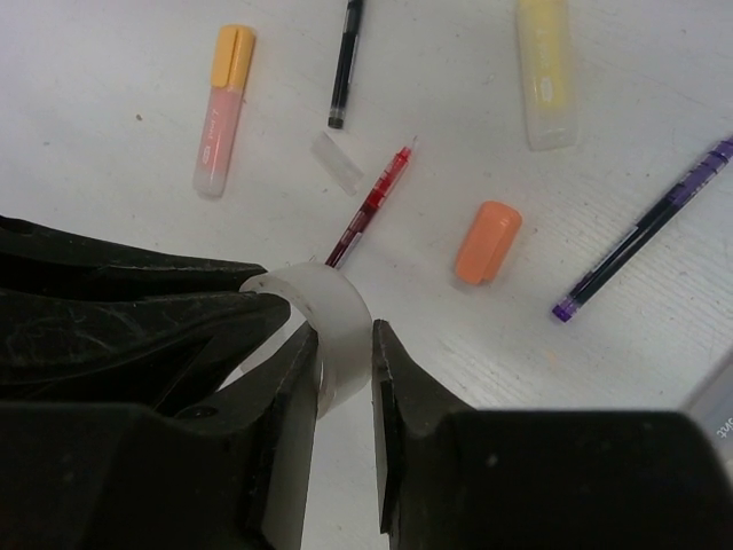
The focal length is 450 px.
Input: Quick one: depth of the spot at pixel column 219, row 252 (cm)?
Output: ~32.9 cm
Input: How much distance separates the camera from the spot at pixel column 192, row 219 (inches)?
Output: ~13.3 in
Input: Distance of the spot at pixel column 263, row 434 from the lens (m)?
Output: ~0.068 m
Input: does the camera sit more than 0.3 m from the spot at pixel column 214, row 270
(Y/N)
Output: N
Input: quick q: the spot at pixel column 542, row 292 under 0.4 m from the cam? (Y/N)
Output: Y
